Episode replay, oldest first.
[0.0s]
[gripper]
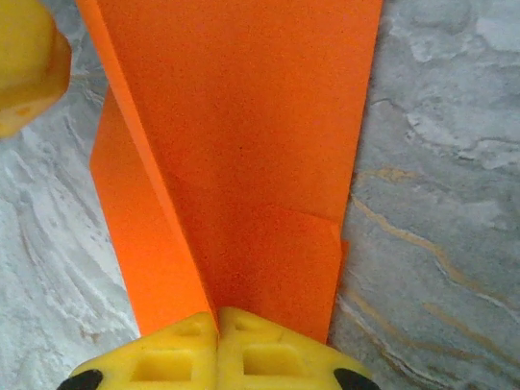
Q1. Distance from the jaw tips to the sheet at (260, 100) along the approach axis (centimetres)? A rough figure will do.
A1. approx. 3 cm

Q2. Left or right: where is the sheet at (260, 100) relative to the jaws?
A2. right

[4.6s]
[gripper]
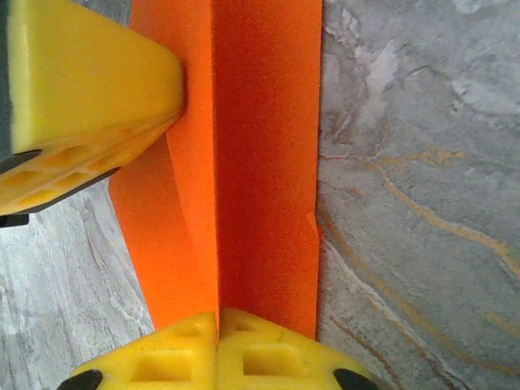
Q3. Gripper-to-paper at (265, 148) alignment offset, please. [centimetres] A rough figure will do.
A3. right 1 cm; up 4 cm

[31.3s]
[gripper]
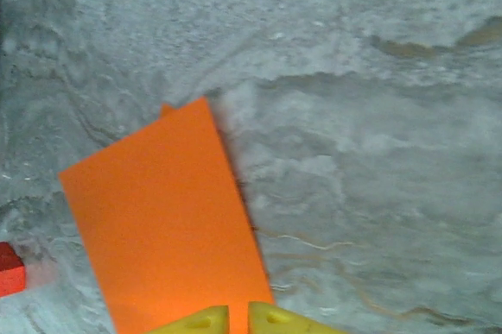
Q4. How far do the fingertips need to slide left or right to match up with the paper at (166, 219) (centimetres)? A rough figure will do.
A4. left 3 cm

